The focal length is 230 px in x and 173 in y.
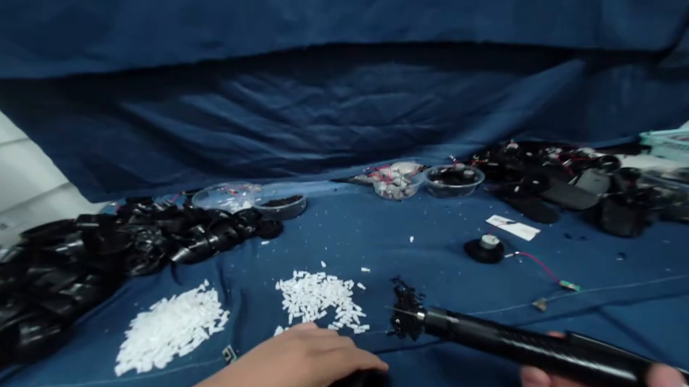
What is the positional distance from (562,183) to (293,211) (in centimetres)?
64.6

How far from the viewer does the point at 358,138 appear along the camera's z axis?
56.8 centimetres

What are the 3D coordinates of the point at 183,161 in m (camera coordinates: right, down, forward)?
(-0.365, -0.095, 0.506)

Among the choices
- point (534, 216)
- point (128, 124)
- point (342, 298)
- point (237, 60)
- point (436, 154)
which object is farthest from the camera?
point (436, 154)

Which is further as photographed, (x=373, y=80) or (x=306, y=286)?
(x=373, y=80)

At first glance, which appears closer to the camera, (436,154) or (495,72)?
(495,72)

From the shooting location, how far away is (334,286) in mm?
351

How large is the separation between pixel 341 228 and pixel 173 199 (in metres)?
0.467

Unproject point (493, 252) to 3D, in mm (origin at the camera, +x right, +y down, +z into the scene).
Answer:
(247, 131, 384)

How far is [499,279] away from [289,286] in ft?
1.057

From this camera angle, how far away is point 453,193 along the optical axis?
55.7 cm

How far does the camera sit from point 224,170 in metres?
0.548

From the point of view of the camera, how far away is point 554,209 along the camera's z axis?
0.496m

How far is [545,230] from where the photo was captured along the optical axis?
441 mm

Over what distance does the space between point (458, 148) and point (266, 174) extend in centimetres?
55.8

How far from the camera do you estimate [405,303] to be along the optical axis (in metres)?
0.321

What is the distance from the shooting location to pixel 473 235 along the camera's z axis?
444 millimetres

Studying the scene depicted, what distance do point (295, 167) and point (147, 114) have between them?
31.9 centimetres

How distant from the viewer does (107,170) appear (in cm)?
47.5

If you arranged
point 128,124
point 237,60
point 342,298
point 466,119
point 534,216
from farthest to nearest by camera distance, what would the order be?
point 466,119 → point 534,216 → point 128,124 → point 237,60 → point 342,298

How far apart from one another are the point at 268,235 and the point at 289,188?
23.2cm

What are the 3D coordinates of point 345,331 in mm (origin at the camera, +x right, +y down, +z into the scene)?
(0, 232, 294)

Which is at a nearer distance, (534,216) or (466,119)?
(534,216)
